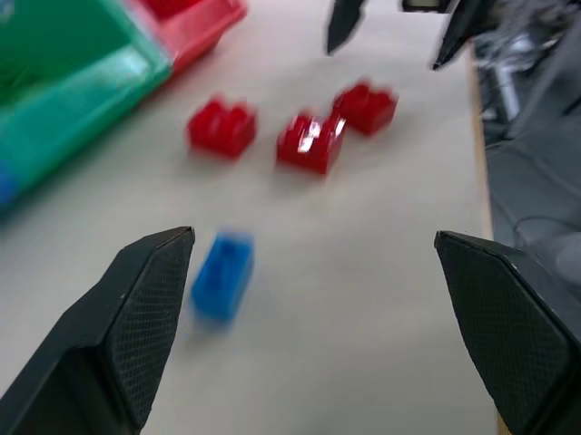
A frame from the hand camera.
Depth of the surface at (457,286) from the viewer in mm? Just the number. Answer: 90
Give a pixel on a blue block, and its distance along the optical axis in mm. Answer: (222,277), 141 millimeters
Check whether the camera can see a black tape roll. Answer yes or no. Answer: No
